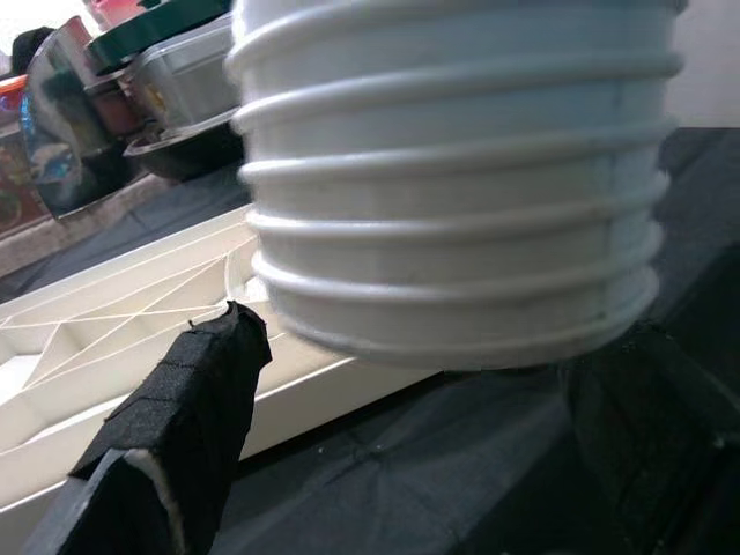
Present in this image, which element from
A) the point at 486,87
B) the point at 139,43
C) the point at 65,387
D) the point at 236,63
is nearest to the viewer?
the point at 486,87

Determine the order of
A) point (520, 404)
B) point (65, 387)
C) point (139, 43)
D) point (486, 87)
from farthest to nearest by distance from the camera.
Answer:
point (139, 43) > point (65, 387) > point (520, 404) > point (486, 87)

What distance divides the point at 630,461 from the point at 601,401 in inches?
0.44

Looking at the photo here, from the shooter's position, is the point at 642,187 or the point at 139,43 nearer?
the point at 642,187

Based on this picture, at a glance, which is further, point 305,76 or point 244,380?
point 244,380

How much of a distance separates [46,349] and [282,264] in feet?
1.349

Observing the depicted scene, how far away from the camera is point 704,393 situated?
2.56 inches

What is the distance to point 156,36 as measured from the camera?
31.30 inches

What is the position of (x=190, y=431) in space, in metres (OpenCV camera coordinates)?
(-0.027, 0.023, 0.068)

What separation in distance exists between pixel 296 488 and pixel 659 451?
0.653 feet

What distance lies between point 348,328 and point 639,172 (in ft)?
0.152

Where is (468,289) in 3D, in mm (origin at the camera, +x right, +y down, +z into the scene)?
(13, 2, 63)

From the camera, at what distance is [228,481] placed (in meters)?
0.081

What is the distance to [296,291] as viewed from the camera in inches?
3.01

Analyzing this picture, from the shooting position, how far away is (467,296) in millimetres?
63

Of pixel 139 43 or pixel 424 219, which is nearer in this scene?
pixel 424 219

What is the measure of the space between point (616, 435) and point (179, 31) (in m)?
0.927

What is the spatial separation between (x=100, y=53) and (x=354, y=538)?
94.2 cm

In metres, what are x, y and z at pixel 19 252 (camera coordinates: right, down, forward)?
(-0.789, -0.054, 1.042)

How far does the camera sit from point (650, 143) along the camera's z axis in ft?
0.207

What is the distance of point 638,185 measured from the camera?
6.4cm

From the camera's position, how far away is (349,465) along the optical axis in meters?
0.235

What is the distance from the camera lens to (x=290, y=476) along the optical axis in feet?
0.786
